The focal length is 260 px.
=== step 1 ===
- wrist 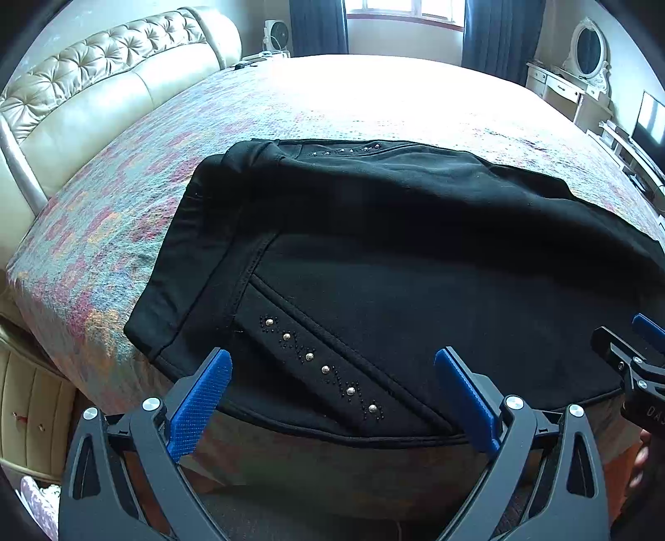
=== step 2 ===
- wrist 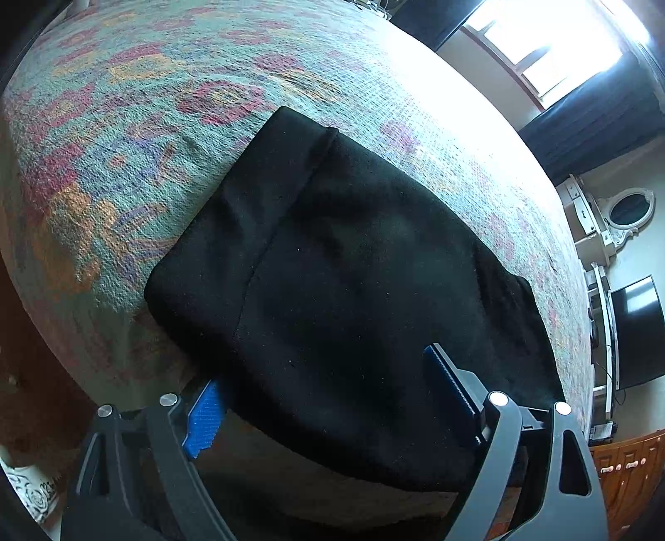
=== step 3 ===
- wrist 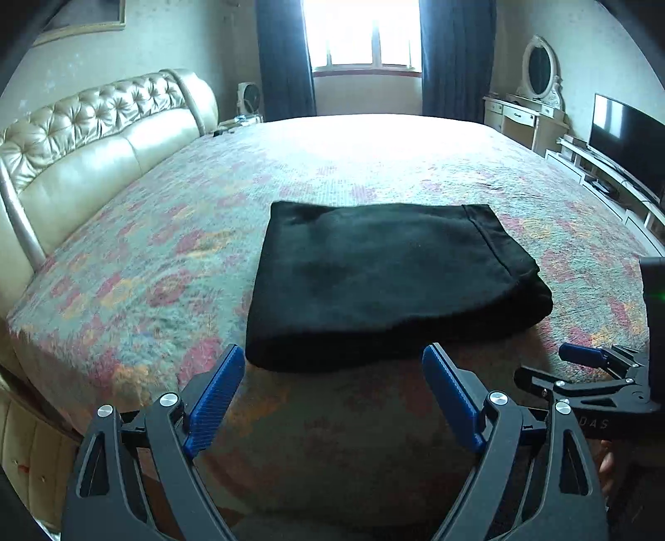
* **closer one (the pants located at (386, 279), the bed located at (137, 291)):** The pants
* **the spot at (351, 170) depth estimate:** 22.2 inches
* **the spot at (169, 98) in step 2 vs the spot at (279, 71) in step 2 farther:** The spot at (279, 71) in step 2
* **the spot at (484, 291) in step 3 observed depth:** 7.2 inches
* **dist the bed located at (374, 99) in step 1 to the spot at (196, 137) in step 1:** 15.3 inches
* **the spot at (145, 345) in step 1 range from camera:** 6.1 inches
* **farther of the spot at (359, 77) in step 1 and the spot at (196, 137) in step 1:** The spot at (359, 77) in step 1
